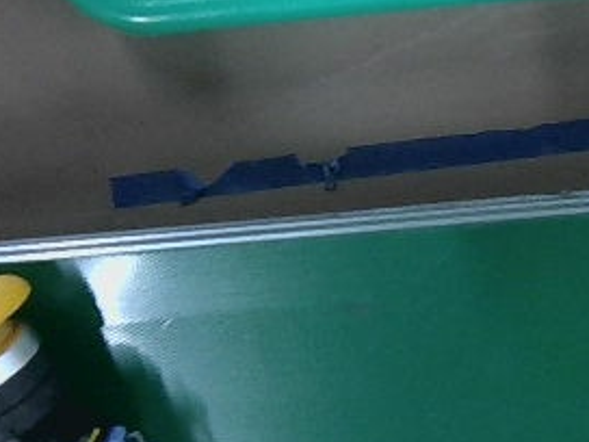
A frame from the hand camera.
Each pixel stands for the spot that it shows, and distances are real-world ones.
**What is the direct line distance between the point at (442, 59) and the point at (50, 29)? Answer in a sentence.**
It's about 0.12 metres.

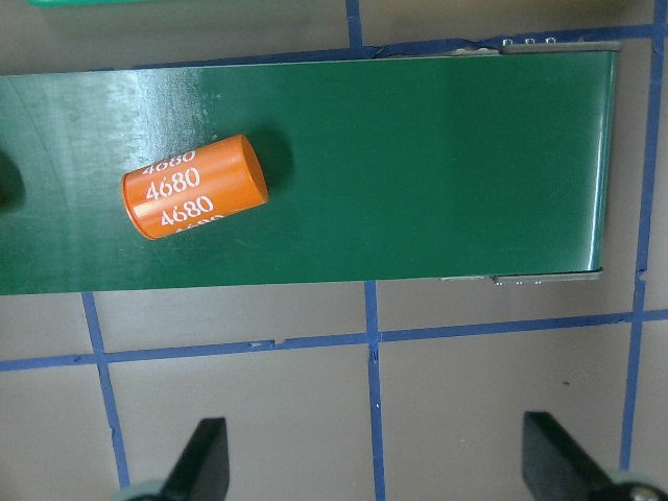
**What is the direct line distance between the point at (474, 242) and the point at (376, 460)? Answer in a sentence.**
It's about 0.25 metres.

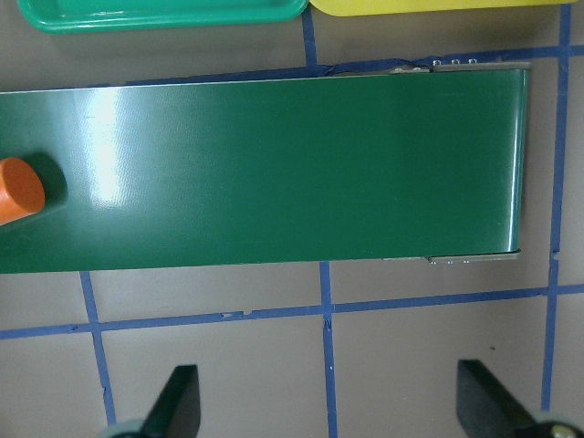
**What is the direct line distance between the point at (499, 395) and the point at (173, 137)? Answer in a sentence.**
It's about 0.30 metres.

